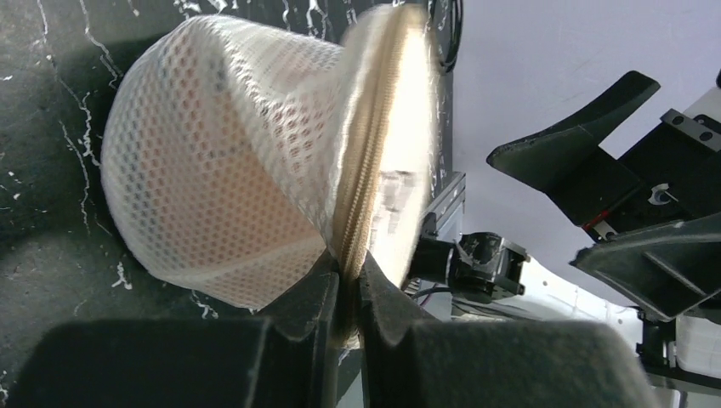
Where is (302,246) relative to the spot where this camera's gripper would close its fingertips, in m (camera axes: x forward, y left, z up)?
(0.016, 0.021, 0.000)

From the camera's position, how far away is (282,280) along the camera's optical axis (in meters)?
0.174

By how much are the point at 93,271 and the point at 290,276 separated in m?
0.097

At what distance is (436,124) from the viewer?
0.596 m

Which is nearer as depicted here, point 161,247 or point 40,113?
point 40,113

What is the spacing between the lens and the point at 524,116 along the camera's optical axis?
65.0 centimetres

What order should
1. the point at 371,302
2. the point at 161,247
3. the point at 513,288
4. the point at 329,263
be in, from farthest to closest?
the point at 513,288 → the point at 161,247 → the point at 329,263 → the point at 371,302

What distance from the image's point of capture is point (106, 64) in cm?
17.1

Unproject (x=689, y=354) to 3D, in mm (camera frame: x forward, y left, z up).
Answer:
(433, -399, -175)

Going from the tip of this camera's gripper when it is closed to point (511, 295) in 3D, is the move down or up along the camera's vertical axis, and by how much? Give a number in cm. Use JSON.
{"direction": "down", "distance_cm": 9.2}

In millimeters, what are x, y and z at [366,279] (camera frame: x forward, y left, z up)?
(105, -4, -20)

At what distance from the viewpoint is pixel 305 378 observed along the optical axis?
54 mm

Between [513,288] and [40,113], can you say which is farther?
[513,288]

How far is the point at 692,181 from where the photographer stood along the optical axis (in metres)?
0.222

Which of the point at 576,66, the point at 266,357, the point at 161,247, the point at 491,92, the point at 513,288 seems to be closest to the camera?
the point at 266,357

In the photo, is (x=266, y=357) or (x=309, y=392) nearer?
(x=266, y=357)

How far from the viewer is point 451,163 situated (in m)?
0.693

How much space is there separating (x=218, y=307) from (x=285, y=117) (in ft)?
0.528

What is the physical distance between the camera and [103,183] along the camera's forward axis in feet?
0.558

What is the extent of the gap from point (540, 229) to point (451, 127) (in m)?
0.275

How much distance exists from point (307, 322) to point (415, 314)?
24 millimetres

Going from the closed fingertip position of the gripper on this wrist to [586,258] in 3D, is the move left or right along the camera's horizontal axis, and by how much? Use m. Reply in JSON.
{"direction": "right", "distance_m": 0.116}

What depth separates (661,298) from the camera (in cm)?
20.4

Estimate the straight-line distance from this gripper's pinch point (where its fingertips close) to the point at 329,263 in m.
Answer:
0.032

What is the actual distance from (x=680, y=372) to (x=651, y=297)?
1.232ft

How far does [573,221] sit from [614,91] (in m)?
0.094

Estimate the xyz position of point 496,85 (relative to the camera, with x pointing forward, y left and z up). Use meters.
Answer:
(0.654, -0.256, 0.219)
